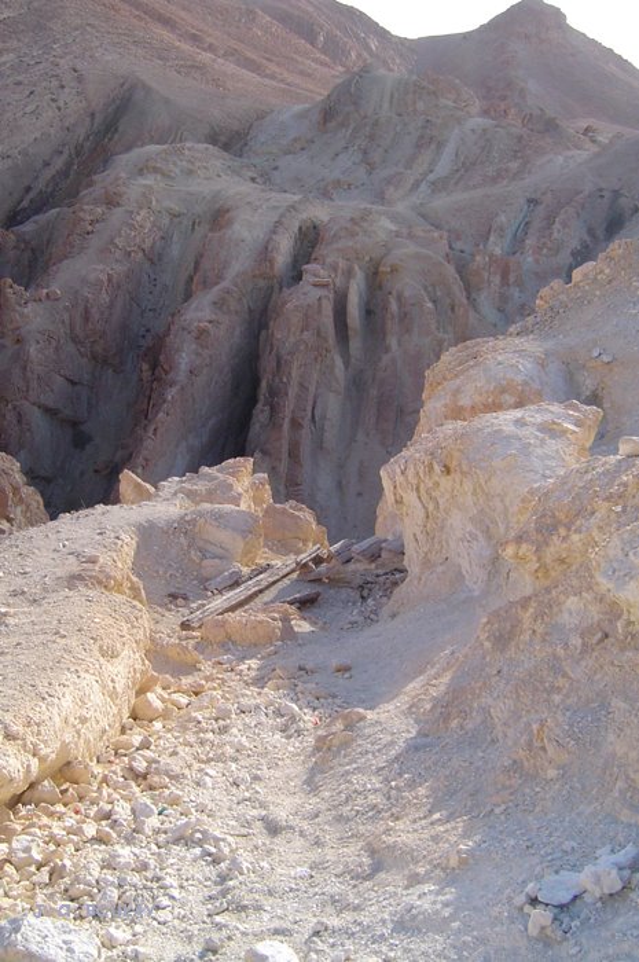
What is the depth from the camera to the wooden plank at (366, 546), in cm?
967.2
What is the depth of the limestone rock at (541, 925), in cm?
299.8
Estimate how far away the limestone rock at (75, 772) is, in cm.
483.2
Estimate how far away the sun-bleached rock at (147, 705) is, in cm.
588.3
